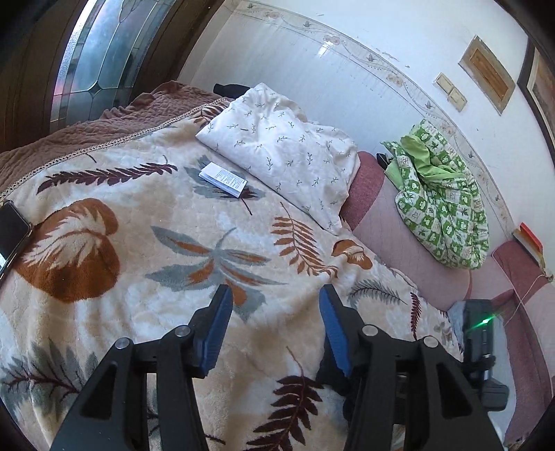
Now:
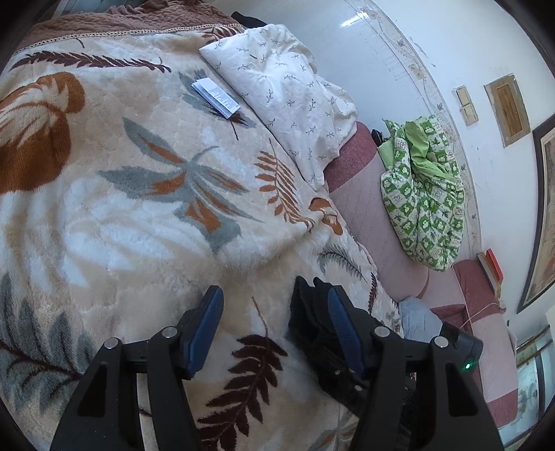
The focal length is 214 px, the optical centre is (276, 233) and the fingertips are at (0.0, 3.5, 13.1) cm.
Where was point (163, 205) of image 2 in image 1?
[200, 292]
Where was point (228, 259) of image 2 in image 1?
[257, 323]
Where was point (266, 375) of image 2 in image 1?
[305, 406]
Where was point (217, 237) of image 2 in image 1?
[245, 309]
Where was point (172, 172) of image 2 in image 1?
[202, 262]
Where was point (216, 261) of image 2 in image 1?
[248, 326]
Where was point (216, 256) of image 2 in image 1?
[246, 323]
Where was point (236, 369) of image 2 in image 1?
[278, 403]
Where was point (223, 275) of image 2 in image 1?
[256, 335]
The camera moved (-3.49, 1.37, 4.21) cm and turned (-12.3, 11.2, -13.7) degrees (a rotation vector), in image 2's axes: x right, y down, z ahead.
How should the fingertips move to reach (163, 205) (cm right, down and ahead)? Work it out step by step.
Match in image 1: (200, 292)
Lens distortion: too large to triangulate
Depth by eye: about 13.9 cm
Right of the camera: about -8.2 cm
Down from the camera: about -2.0 cm
From the fingertips = (right, down, depth) - fingertips = (-8.2, -2.0, 13.9) - (0.0, 3.5, 13.1) = (-8.2, -5.5, 0.8) cm
Between the fingers? no
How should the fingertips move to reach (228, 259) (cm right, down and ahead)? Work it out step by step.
Match in image 1: (257, 323)
Lens distortion: too large to triangulate
Depth by eye: about 14.2 cm
Right of the camera = (x - centre x) * depth / focal length = (228 - 276) * 14.2 / 214 = -3.2 cm
Down from the camera = (y - centre y) * depth / focal length = (259 - 233) * 14.2 / 214 = 1.7 cm
From the fingertips = (right, down, depth) - fingertips = (-3.2, 1.7, 14.2) - (0.0, 3.5, 13.1) = (-3.2, -1.8, 1.1) cm
Between the fingers? no
